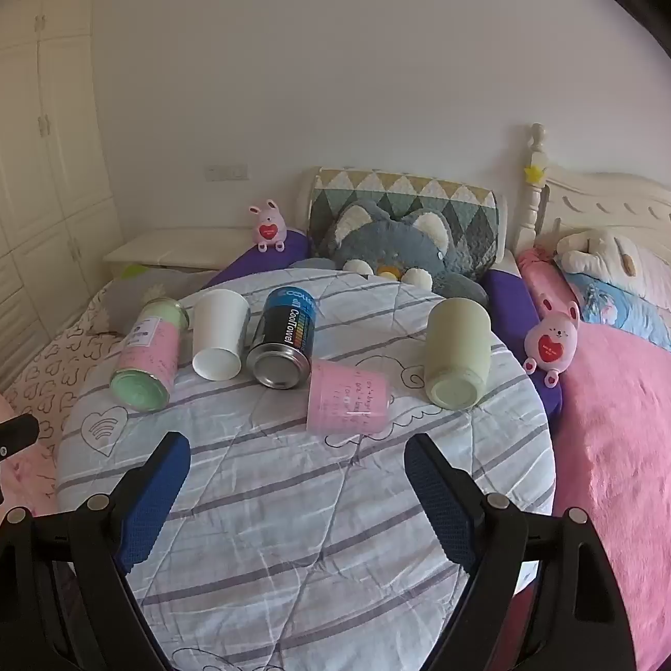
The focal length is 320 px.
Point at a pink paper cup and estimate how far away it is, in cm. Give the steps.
Position in the image: (346, 399)
Edges: (308, 396), (388, 401)
Size in the image = √((388 − 308)² + (401 − 396)²) = 80 px
True size ≈ 6.5 cm
Distance = focal length × true size ÷ size in the image = 320 × 6.5 ÷ 80 = 26.0 cm
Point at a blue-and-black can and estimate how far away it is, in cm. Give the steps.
Position in the image: (283, 338)
Edges: (256, 328), (312, 346)
Size in the image = √((312 − 256)² + (346 − 328)²) = 59 px
True size ≈ 6.0 cm
Distance = focal length × true size ÷ size in the image = 320 × 6.0 ÷ 59 = 32.5 cm
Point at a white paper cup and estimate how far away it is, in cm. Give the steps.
Position in the image: (223, 310)
Edges: (193, 330), (244, 338)
Size in the image = √((244 − 193)² + (338 − 330)²) = 52 px
True size ≈ 5.7 cm
Distance = focal length × true size ÷ size in the image = 320 × 5.7 ÷ 52 = 35.1 cm
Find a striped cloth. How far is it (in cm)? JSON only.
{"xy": [297, 550], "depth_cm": 20.0}
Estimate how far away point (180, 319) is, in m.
0.37
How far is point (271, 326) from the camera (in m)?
0.32
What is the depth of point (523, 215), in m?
0.86
